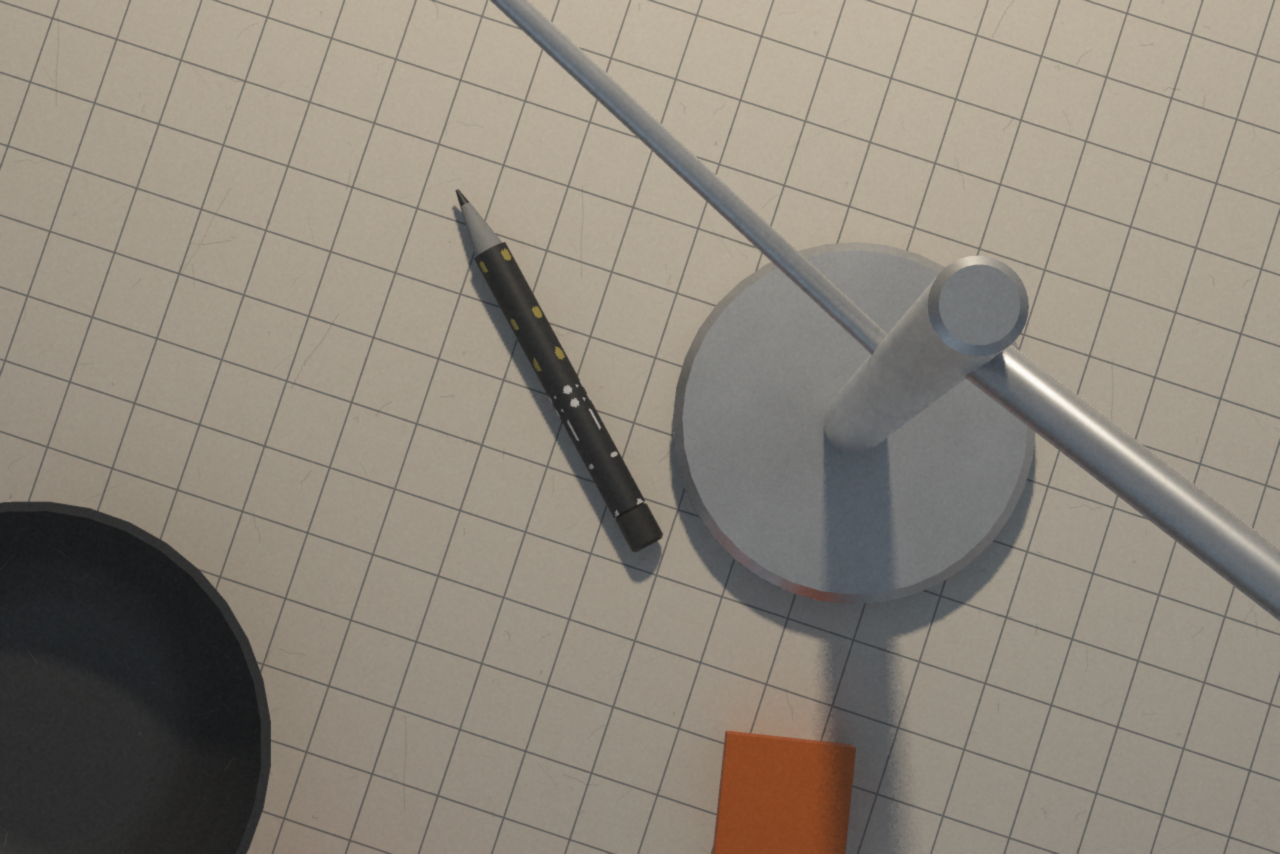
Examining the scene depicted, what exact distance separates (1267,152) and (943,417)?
13.8 centimetres

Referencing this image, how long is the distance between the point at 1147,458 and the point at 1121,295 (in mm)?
312

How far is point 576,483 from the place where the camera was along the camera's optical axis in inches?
33.30

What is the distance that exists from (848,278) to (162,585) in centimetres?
23.5

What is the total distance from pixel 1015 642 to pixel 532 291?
7.51 inches

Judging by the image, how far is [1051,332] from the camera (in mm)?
849

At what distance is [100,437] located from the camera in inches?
33.36

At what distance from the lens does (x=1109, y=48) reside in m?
0.85

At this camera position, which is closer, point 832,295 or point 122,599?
point 832,295

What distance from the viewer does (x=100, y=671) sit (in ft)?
2.75

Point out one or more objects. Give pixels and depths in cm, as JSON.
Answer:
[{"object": "marker", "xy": [561, 382], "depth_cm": 83.6}]

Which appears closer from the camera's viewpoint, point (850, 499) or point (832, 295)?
point (832, 295)

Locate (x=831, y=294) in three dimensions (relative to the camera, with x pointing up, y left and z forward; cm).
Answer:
(3.3, -4.7, 65.4)

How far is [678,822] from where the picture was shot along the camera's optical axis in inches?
32.99

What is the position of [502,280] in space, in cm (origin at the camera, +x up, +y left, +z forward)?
(4.6, 4.4, 83.9)

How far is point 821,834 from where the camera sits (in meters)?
0.81

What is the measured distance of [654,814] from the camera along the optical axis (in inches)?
33.00
